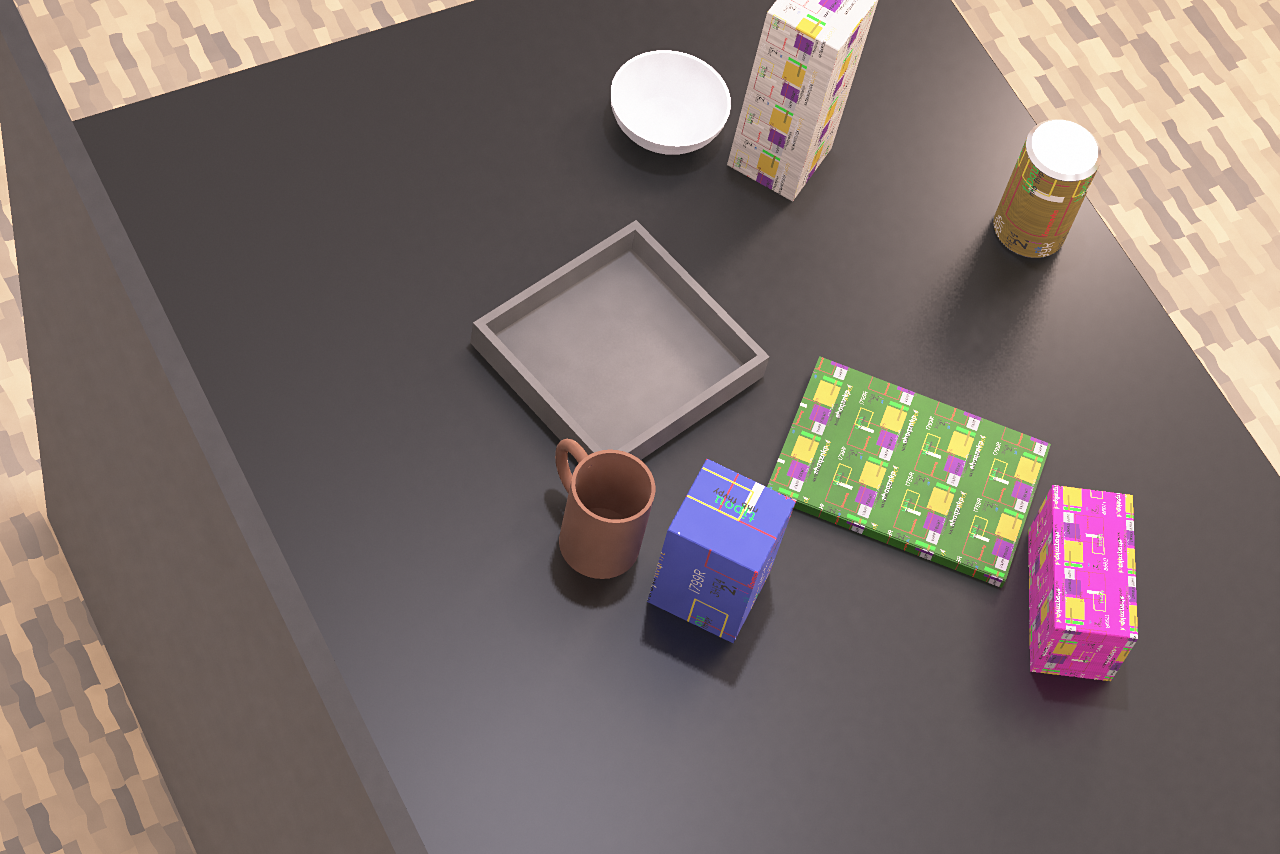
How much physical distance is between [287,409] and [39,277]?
32.8 centimetres

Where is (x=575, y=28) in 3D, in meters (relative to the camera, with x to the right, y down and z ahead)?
(-0.059, -0.363, 2.414)

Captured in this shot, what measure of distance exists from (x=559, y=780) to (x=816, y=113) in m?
0.61

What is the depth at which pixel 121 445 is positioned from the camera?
2.25 m

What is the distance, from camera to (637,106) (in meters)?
2.37

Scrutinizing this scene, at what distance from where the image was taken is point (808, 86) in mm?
2218

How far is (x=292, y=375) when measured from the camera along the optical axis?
7.159ft

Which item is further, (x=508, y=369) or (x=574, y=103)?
(x=574, y=103)

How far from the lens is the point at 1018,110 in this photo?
243.2cm

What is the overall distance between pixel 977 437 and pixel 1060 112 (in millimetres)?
1197

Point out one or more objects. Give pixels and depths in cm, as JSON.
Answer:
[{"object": "mug", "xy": [605, 497], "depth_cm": 213.5}, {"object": "can", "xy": [1047, 188], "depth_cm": 225.7}]

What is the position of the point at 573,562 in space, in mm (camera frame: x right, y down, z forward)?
(-53, 108, 2115)

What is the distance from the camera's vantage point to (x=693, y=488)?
2.04 meters

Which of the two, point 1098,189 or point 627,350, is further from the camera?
point 1098,189

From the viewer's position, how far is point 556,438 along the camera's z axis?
218.4 cm

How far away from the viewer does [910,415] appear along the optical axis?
222.7cm

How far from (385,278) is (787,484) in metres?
0.39

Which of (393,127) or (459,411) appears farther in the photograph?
(393,127)
